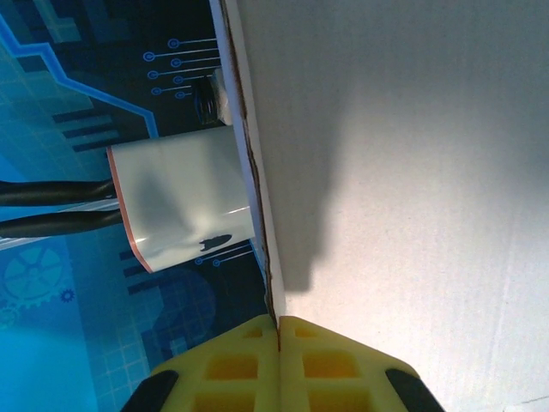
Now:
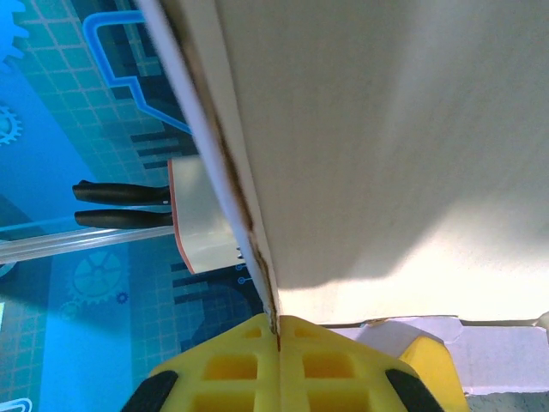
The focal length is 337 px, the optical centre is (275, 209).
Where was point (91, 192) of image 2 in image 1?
[13, 196]
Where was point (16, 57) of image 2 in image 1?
out of view
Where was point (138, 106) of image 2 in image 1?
[56, 80]
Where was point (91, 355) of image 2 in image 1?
[40, 363]
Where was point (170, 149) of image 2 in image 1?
[102, 128]
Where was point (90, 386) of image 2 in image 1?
[44, 396]
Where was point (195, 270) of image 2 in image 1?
[152, 268]
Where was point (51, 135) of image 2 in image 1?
out of view
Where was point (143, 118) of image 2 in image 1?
[65, 93]
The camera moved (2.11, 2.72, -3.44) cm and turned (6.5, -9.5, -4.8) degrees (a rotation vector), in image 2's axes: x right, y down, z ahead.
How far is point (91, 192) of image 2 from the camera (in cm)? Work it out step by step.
Same point in image 1: (13, 196)
Lens distortion: small
Without the rotation = (13, 196) rotated by (-6.5, 9.5, 4.8) degrees = (94, 216)
Parallax in y = 216 - 192 = 24 px
Pixels from centre = 216 - 209 = 7 px
Depth = (focal length · move down - pixels from centre · move ahead) / parallax = (337 · 2.72 - 7 · (-3.44)) / 24 = (916.64 - (-24.08)) / 24 = 940.72 / 24 = 39.2 cm
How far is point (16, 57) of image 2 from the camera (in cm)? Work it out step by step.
Same point in image 1: out of view, so can't triangulate
Depth by eye ≈ 47.0 cm
